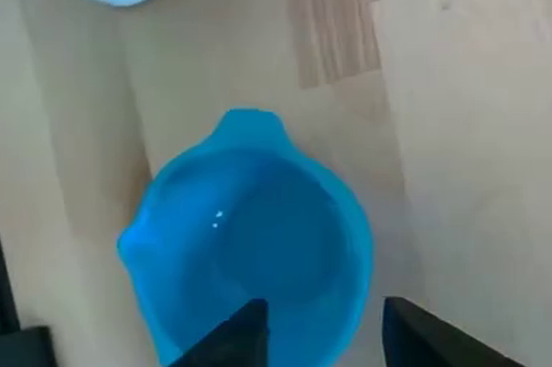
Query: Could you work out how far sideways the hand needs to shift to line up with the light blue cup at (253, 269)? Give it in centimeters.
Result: That's 2.0 centimetres left.
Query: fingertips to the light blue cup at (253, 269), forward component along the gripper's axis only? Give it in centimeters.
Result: Around 6.6 centimetres forward.
